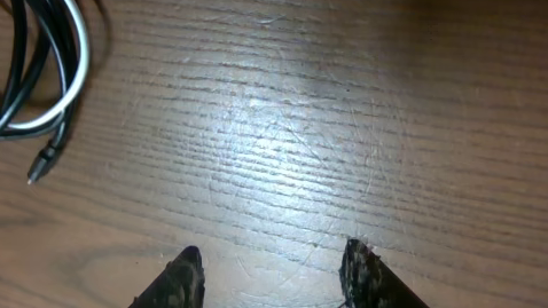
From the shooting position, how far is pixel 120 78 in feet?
0.484

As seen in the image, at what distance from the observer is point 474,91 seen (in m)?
0.123

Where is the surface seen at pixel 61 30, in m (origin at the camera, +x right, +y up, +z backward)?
(-0.082, 0.048, -0.140)

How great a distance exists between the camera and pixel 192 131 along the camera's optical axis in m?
0.153

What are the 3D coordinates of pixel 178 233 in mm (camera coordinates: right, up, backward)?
(-47, -39, -183)

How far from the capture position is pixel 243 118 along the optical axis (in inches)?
5.72

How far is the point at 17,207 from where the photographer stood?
0.651 ft

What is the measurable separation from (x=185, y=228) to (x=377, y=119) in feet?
0.341

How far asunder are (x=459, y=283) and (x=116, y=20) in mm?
177

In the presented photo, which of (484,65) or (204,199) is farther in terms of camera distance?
(204,199)

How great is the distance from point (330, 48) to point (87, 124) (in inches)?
4.34

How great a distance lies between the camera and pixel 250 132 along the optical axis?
0.148m

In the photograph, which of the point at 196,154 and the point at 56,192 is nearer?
the point at 196,154

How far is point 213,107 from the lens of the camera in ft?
0.477

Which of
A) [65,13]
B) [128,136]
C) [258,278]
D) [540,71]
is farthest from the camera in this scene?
[258,278]

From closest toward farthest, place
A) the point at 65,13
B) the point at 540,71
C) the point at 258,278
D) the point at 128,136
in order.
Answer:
the point at 540,71, the point at 65,13, the point at 128,136, the point at 258,278

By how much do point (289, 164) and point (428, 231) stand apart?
0.206 feet

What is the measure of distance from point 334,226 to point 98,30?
0.124m

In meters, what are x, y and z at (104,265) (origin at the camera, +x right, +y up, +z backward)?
(-0.095, -0.062, -0.206)

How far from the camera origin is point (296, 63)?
5.14 inches

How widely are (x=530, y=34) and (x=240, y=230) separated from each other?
0.132 meters

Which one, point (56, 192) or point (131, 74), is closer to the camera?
point (131, 74)

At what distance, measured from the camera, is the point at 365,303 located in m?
0.087
